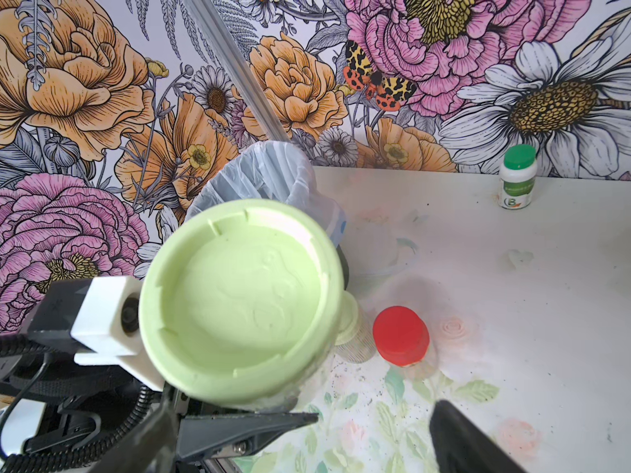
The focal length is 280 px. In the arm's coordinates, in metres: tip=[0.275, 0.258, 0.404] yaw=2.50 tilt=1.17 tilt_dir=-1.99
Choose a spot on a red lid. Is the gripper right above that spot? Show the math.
Red lid: pixel (401, 334)
Spot straight below the gripper: (439, 465)
Error right in the picture ≈ 0.002 m
Error up in the picture ≈ 0.125 m
Picture right, in the arm's axes = (cos(yaw), sin(yaw)) = (cos(2.50), sin(2.50)) = (-0.801, 0.598)
Picture up, in the arm's axes = (-sin(yaw), cos(yaw)) = (-0.598, -0.801)
Move = error right · picture right + error up · picture up = 0.002 · (-0.801, 0.598) + 0.125 · (-0.598, -0.801) = (-0.076, -0.099) m
Target = tip + move = (0.275, 0.258) + (-0.076, -0.099) = (0.199, 0.159) m
Length of the move = √((-0.076)² + (-0.099)²) = 0.125 m
Lined up (within 0.02 m)? 0.125 ≥ 0.02, so no
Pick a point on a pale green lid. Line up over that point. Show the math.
Pale green lid: pixel (353, 323)
Spot straight below the gripper: (439, 465)
Error right in the picture ≈ -0.060 m
Error up in the picture ≈ 0.150 m
Picture right, in the arm's axes = (cos(yaw), sin(yaw)) = (cos(2.50), sin(2.50)) = (-0.801, 0.598)
Picture up, in the arm's axes = (-sin(yaw), cos(yaw)) = (-0.598, -0.801)
Move = error right · picture right + error up · picture up = -0.060 · (-0.801, 0.598) + 0.150 · (-0.598, -0.801) = (-0.042, -0.156) m
Target = tip + move = (0.275, 0.258) + (-0.042, -0.156) = (0.233, 0.102) m
Length of the move = √((-0.042)² + (-0.156)²) = 0.162 m
Lined up to begin with (within 0.02 m)? 0.162 ≥ 0.02, so no
